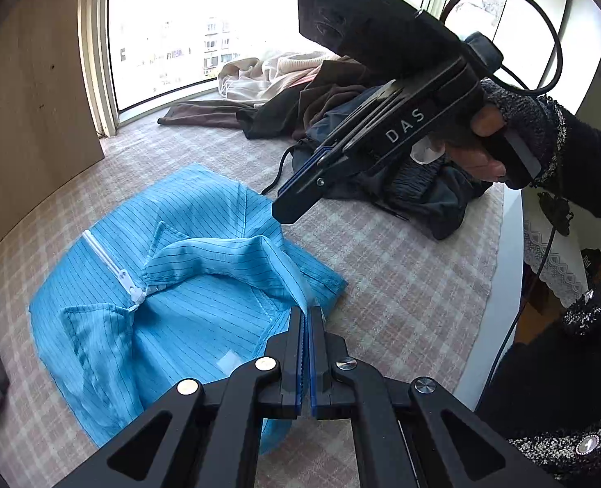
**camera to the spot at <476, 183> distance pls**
About 36.8 cm.

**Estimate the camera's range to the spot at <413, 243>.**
About 31.3 cm.

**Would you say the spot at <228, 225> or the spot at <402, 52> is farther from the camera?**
The spot at <228, 225>.

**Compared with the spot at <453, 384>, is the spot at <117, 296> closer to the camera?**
Yep.

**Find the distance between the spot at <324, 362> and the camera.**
About 8.1 cm.

